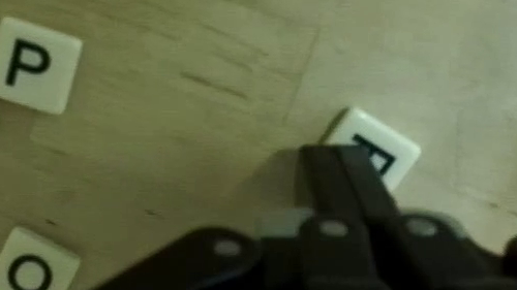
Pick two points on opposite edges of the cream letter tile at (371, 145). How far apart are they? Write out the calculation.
Physical size ≈ 2.1 cm
Edge pixels: (335, 120), (409, 172)
Size in the image = √((409 - 335)² + (172 - 120)²) = 90 px
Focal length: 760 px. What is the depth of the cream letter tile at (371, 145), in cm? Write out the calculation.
Distance from the camera = focal length · physical size / size in the image = 760 · 2.1 / 90 = 17.7 cm
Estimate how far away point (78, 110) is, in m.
0.178
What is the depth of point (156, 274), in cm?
11.3
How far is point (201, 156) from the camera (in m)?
0.178
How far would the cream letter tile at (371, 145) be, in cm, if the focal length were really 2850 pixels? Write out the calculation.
Distance from the camera = focal length · physical size / size in the image = 2850 · 2.1 / 90 = 66.5 cm
